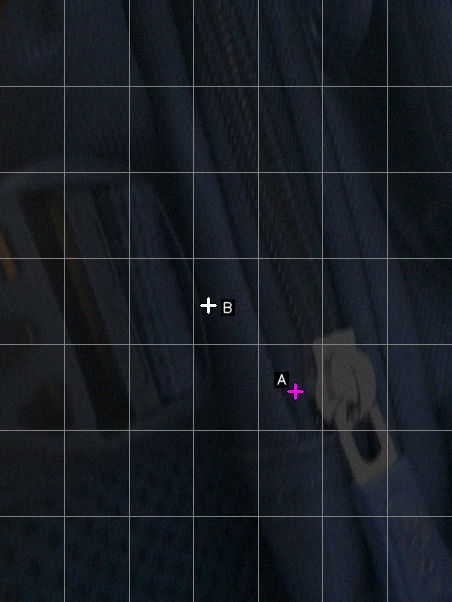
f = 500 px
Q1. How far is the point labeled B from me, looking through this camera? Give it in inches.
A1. 3.0

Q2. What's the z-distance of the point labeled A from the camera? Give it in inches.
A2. 2.9

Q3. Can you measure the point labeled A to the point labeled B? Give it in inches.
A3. 0.7

